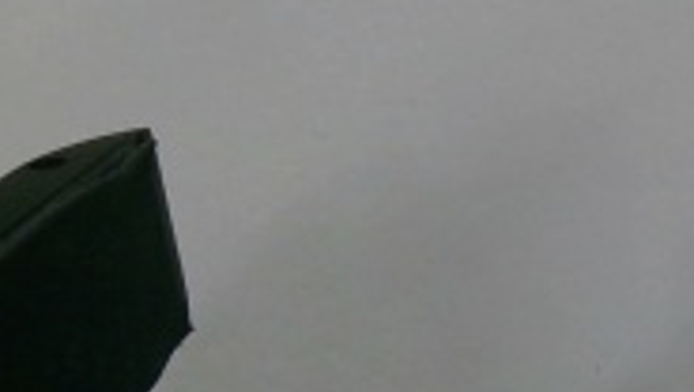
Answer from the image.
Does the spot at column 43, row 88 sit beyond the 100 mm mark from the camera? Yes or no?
yes
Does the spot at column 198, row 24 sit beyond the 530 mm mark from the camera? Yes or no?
no
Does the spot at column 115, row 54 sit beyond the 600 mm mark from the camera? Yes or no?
no
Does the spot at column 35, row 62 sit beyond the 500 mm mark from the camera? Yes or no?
no
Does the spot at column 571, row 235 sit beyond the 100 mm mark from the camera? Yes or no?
yes
